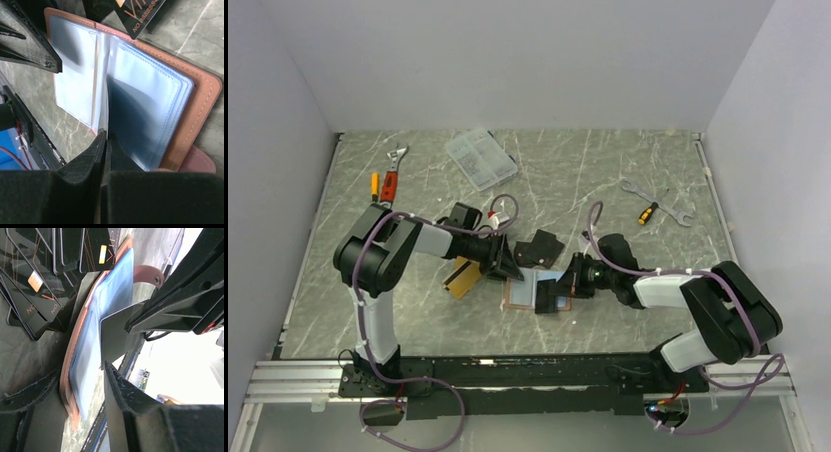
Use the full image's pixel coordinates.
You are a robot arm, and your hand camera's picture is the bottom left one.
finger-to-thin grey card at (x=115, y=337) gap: 7.5 centimeters.
